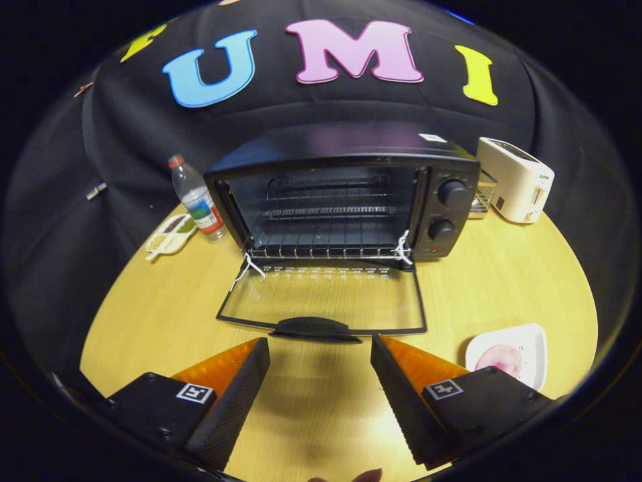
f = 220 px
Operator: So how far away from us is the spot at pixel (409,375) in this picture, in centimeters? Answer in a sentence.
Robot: Looking through the camera, the spot at pixel (409,375) is about 8 centimeters away.
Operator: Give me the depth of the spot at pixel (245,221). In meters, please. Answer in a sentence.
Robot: The distance between the lens and the spot at pixel (245,221) is 0.33 meters.
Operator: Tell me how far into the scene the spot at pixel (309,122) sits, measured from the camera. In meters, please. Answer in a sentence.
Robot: From the lens, the spot at pixel (309,122) is about 0.56 meters away.
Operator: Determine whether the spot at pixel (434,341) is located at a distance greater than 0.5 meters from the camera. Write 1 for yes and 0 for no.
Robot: 0
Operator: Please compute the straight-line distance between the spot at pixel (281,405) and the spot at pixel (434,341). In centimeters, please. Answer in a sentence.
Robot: A string stretched from the spot at pixel (281,405) to the spot at pixel (434,341) would measure 22 centimeters.
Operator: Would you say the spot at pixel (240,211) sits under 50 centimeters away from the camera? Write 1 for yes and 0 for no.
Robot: 1
